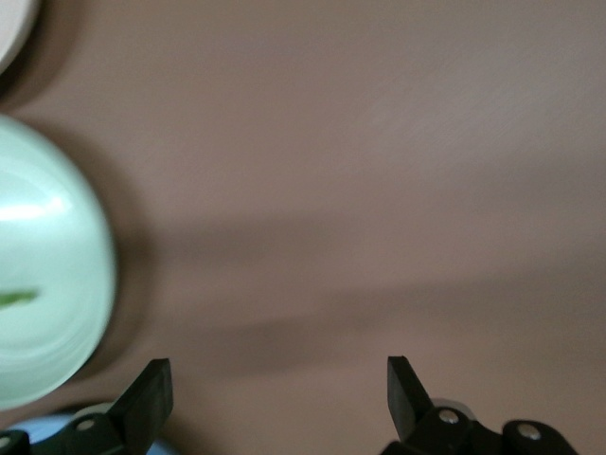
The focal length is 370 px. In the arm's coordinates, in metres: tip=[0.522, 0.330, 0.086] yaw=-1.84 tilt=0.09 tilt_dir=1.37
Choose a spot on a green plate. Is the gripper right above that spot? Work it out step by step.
Green plate: pixel (58, 260)
Spot straight below the gripper: (299, 299)
Offset right in the picture ≈ -0.164 m
Offset up in the picture ≈ 0.030 m
Picture right, in the arm's axes = (cos(yaw), sin(yaw)) = (cos(-1.84), sin(-1.84)) = (-0.266, -0.964)
Picture up, in the arm's axes = (-sin(yaw), cos(yaw)) = (0.964, -0.266)
Move = offset right × picture right + offset up × picture up = -0.164 × (-0.266, -0.964) + 0.030 × (0.964, -0.266) = (0.073, 0.150) m
Target = tip + move = (0.522, 0.330) + (0.073, 0.150) = (0.595, 0.480) m
Distance to move = √(0.073² + 0.150²) = 0.167 m
Lined up (within 0.02 m)? 0.167 ≥ 0.02, so no
